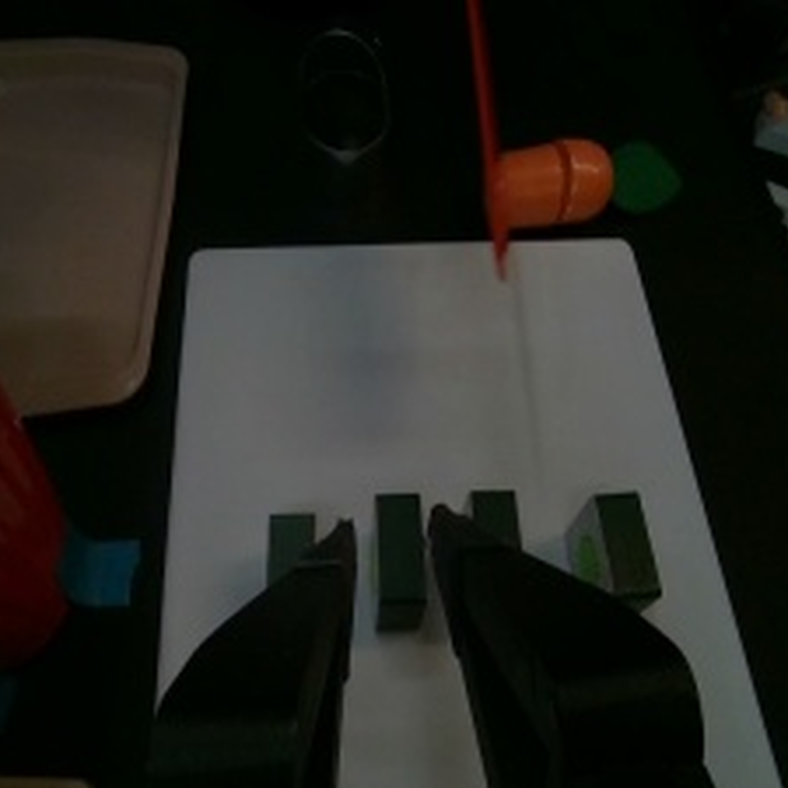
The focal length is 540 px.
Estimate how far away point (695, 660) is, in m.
0.237
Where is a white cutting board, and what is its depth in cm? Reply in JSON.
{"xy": [355, 351], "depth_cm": 28.3}
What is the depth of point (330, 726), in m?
0.111
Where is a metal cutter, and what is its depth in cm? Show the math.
Location: (348, 89)
Endpoints: (302, 96), (386, 96)
Size in pixels = 386 - 302 = 84 px
Actual size ≈ 5.4 cm
Depth = focal length * actual size / size in pixels = 540 * 5.4 / 84 = 34.7 cm
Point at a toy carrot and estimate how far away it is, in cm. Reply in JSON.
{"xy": [555, 176], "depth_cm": 29.9}
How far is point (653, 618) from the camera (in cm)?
24.2
